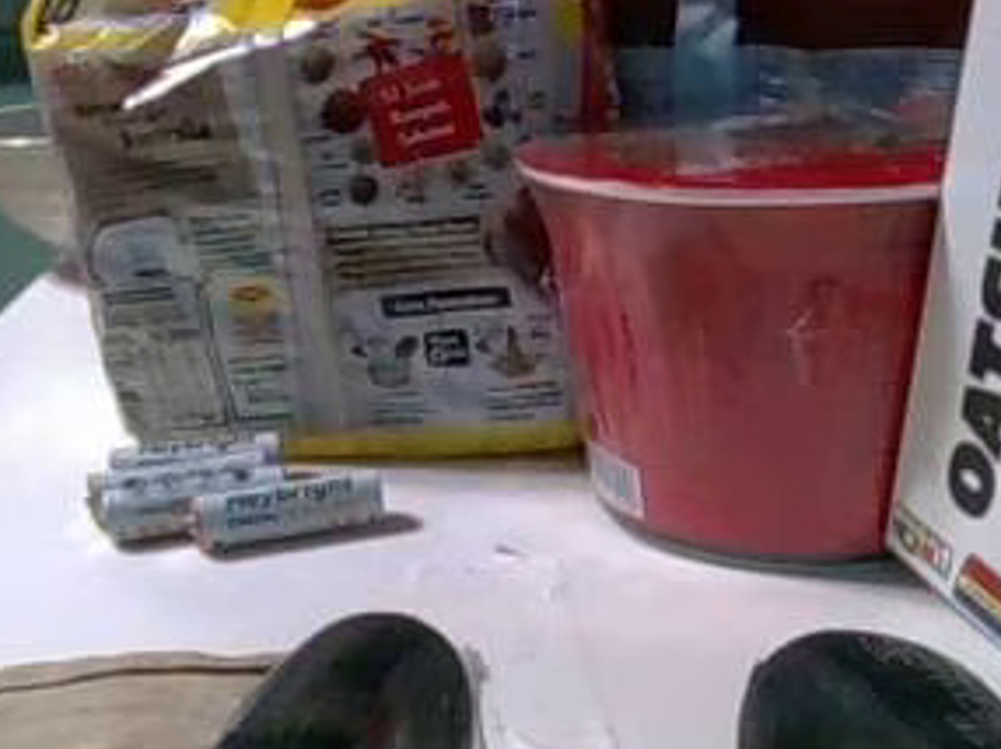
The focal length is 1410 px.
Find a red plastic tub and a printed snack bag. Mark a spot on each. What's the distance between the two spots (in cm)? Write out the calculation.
Red plastic tub: at (740, 264), depth ≈ 28.6 cm
Printed snack bag: at (288, 131), depth ≈ 36.6 cm
Offset across the image ≈ 11.5 cm
Depth offset = 36.6 - 28.6 = 8.0 cm
Distance = √(offset across the image² + depth offset²) = √(11.5² + 8.0²) = 14.0 cm
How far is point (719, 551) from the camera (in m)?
0.33
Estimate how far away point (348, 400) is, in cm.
39.6
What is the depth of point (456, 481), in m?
0.39
